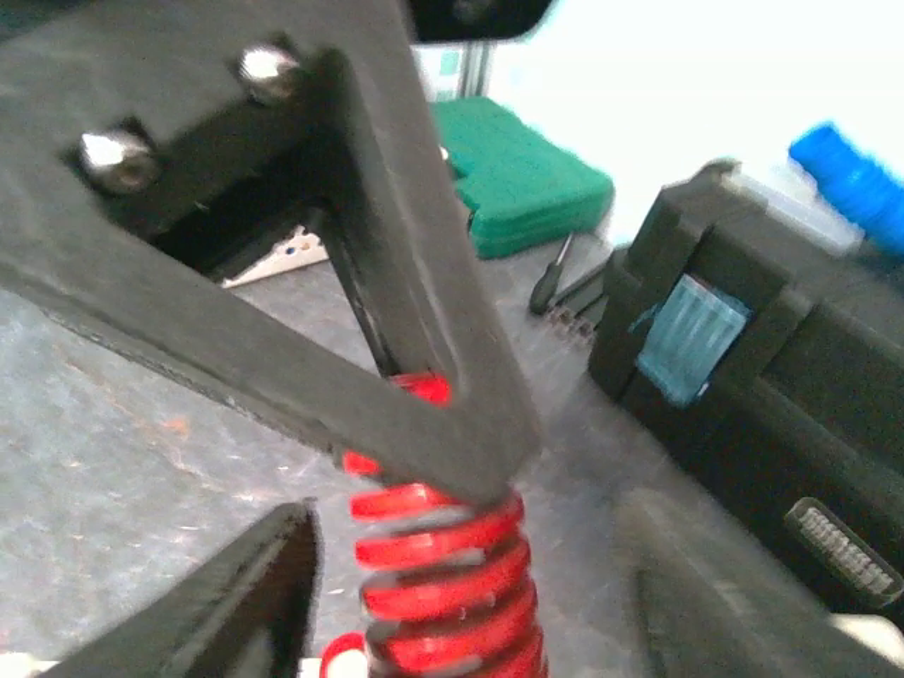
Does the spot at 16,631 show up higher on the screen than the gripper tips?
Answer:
No.
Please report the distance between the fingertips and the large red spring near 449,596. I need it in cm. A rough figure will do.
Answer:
I'd put it at 2 cm.
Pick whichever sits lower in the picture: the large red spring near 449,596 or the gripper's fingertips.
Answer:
In the picture, the large red spring near 449,596 appears lower than the gripper's fingertips.
